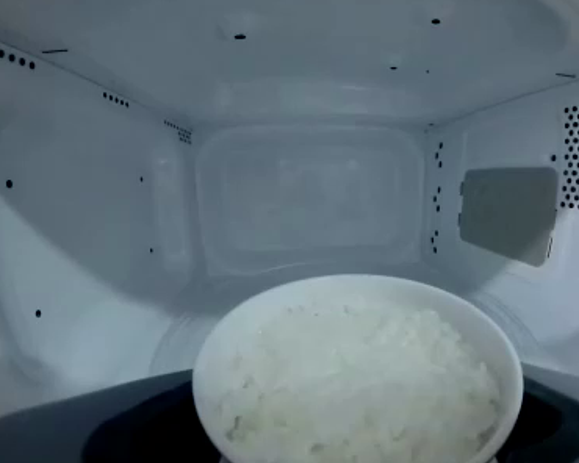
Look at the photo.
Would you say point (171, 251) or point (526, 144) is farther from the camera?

point (171, 251)

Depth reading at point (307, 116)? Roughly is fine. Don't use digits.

two hundred thirty-four millimetres

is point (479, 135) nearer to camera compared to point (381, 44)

no

